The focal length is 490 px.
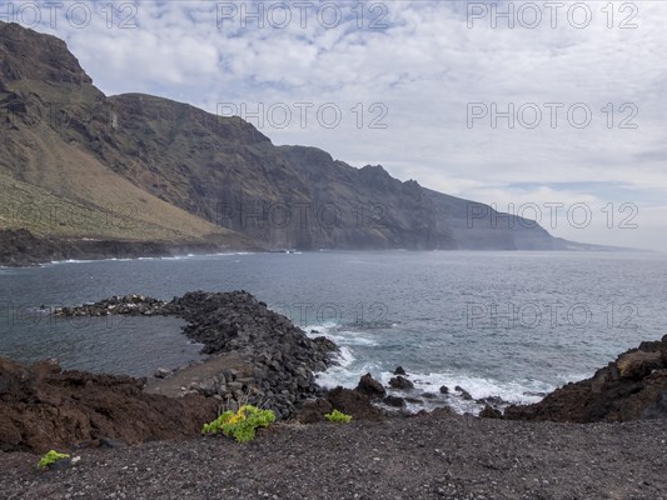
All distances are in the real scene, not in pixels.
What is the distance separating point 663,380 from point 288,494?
12749 mm

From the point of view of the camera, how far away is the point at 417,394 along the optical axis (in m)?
23.5

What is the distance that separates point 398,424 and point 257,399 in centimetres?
1071

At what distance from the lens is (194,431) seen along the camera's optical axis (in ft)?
46.7

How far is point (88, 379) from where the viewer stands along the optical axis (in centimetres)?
1664

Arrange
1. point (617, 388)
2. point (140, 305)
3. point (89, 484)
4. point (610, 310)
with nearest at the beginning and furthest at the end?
point (89, 484)
point (617, 388)
point (140, 305)
point (610, 310)

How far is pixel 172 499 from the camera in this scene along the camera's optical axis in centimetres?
735

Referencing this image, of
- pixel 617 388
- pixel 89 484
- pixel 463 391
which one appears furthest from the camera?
pixel 463 391

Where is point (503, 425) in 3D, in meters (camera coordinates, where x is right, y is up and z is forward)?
(3.83, -3.96, 11.08)

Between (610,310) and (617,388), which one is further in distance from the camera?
(610,310)

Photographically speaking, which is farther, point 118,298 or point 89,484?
point 118,298

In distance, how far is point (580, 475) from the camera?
27.5 feet

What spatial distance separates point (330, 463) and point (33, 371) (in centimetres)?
1077

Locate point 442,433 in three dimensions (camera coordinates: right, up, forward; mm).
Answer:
(2248, -3787, 10177)

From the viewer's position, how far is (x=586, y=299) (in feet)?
209

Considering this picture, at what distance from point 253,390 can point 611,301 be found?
55.2m

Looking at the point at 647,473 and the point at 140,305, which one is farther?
the point at 140,305

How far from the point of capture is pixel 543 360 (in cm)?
3047

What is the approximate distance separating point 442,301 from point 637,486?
48623 mm

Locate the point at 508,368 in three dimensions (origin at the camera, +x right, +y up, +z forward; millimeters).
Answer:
(10118, -6837, 28430)

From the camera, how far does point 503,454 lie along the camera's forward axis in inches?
362

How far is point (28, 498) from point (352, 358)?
77.9ft

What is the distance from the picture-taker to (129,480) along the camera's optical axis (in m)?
7.91
